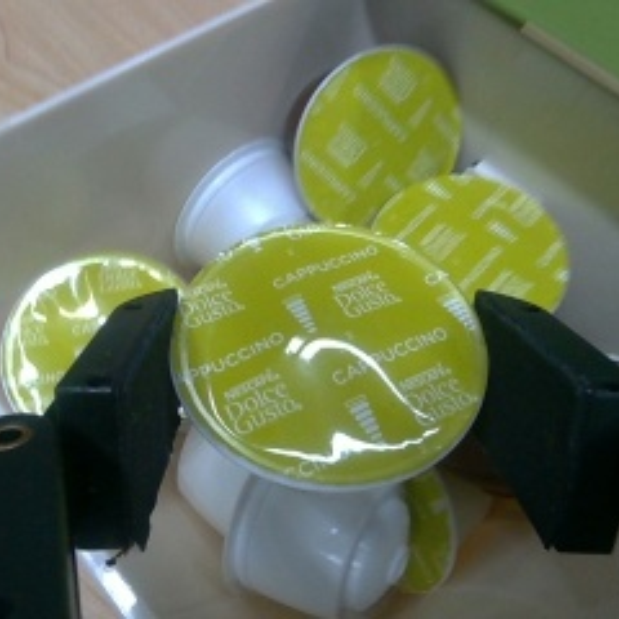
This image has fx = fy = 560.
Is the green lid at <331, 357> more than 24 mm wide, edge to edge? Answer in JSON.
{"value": true}

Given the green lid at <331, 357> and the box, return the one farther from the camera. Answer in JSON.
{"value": "box"}

